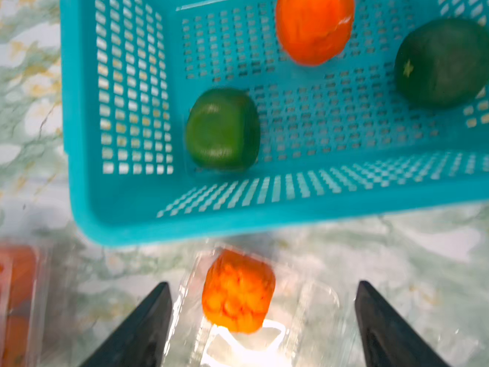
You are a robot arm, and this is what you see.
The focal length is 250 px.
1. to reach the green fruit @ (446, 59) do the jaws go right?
Yes.
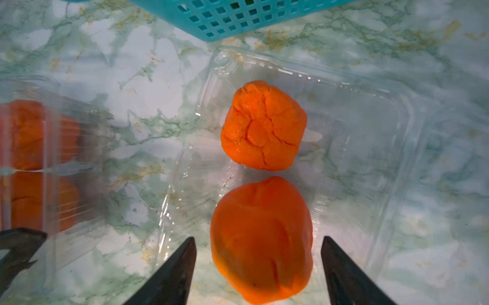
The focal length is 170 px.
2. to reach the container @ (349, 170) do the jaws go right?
Yes.
